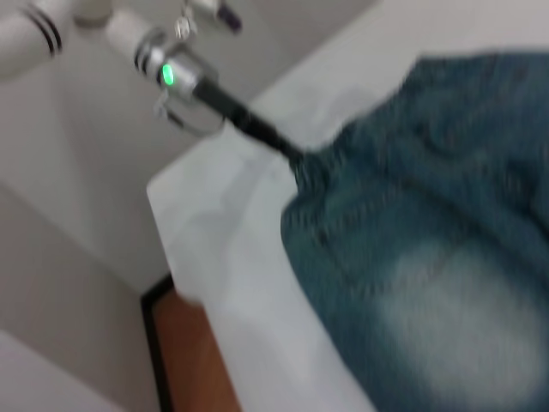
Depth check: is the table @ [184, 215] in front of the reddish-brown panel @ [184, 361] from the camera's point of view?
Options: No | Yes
Yes
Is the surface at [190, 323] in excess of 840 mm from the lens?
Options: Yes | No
Yes
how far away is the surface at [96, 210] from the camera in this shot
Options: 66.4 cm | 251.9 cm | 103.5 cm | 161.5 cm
161.5 cm
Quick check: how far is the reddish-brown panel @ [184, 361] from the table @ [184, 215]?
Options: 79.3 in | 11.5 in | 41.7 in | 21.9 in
41.7 in
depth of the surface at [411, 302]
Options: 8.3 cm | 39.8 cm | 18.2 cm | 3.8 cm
39.8 cm
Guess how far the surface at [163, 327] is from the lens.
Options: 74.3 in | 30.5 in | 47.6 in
74.3 in
